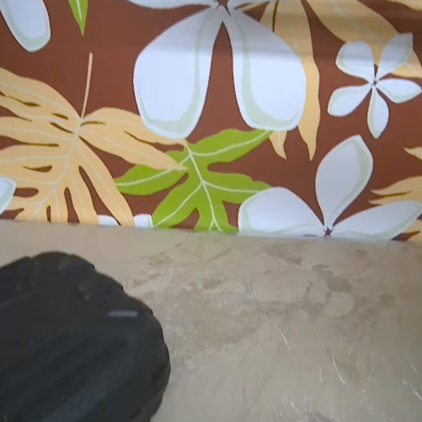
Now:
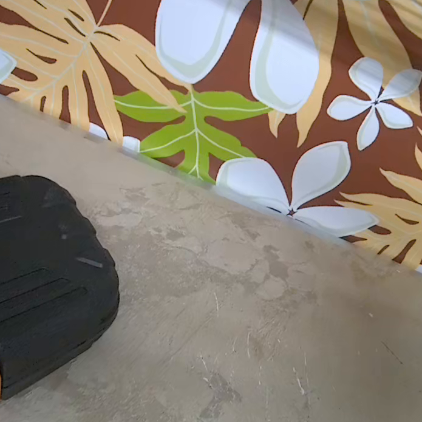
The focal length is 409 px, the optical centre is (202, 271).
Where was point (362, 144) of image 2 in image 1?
[376, 130]
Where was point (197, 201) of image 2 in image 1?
[225, 247]
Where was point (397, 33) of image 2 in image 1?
[370, 6]
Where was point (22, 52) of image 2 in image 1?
[19, 171]
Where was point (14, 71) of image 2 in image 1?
[15, 192]
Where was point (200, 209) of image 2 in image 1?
[231, 253]
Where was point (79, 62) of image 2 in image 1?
[73, 159]
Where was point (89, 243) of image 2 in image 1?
[117, 296]
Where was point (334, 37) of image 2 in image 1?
[310, 36]
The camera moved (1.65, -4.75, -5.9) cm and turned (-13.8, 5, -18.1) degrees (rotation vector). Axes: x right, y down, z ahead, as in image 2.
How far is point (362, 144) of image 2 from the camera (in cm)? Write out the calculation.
In image 1: (376, 130)
Lens distortion: small, but non-square pixels can throw off triangulation
Depth ≈ 49.3 cm
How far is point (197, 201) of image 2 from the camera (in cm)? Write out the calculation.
In image 1: (225, 247)
Lens distortion: small, but non-square pixels can throw off triangulation
Depth ≈ 49.4 cm
